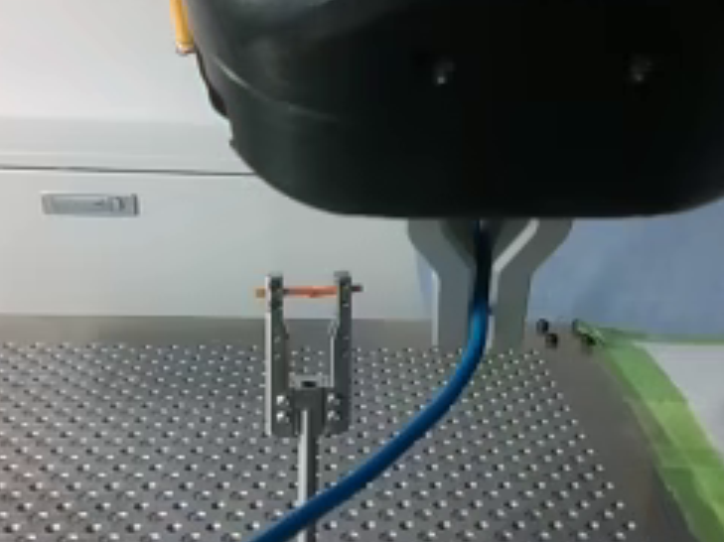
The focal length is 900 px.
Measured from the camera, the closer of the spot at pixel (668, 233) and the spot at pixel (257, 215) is the spot at pixel (668, 233).
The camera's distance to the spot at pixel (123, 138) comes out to 127 cm.
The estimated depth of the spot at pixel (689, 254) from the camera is 97 cm.
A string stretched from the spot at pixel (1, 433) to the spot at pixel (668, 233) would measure 72 cm.
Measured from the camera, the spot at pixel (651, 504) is 50 cm away.
